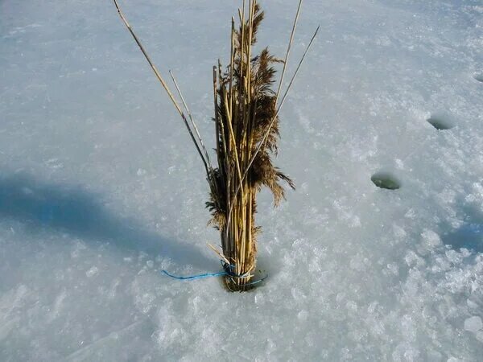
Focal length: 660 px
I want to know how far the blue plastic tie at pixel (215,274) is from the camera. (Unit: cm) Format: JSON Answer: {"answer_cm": 230.6}
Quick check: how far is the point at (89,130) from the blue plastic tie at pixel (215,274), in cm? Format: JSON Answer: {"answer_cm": 109.2}
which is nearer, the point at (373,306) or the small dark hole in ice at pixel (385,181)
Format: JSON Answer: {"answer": "point at (373,306)"}
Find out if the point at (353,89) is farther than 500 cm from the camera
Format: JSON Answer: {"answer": false}
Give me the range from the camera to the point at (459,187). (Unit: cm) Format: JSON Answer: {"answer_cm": 273.0}
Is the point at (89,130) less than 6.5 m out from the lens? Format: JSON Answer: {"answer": true}
